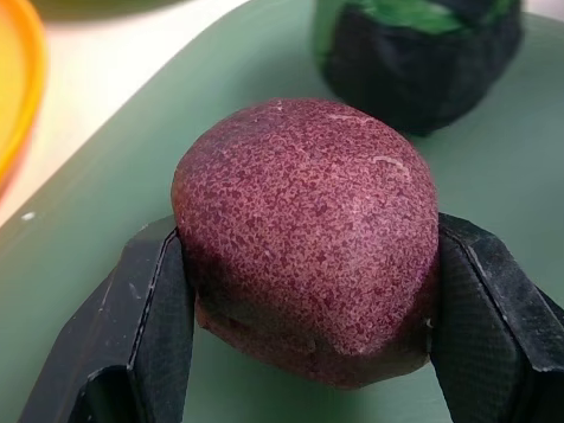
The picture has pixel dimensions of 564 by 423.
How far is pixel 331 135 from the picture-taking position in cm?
8.7

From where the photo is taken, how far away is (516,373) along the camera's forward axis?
6.5cm

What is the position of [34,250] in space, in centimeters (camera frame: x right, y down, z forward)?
(-7.6, 1.2, 14.0)

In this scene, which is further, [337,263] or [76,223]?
[76,223]

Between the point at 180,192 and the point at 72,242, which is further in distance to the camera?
the point at 72,242

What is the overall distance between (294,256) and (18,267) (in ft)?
0.332

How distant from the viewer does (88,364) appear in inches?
2.39

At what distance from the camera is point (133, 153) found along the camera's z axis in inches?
6.27

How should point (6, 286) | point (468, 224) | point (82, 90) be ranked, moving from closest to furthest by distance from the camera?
point (468, 224) → point (6, 286) → point (82, 90)

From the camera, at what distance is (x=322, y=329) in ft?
0.256

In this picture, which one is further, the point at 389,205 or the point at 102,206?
the point at 102,206

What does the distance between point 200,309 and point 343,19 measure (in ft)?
0.275

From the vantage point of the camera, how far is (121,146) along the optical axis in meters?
0.161

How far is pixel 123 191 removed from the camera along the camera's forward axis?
0.493 ft

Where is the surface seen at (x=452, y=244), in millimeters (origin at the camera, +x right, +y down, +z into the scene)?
(29, 6, 83)

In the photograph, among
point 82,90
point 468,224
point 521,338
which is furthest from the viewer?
point 82,90

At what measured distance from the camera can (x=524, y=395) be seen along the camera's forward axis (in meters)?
0.065

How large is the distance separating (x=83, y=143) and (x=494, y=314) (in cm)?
14.4

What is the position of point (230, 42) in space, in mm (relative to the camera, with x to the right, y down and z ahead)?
(-21, -70, 189)

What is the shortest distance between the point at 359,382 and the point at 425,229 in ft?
0.098

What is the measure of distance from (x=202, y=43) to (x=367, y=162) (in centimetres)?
13.3

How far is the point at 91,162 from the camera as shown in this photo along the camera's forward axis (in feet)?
0.518

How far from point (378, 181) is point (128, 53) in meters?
0.150
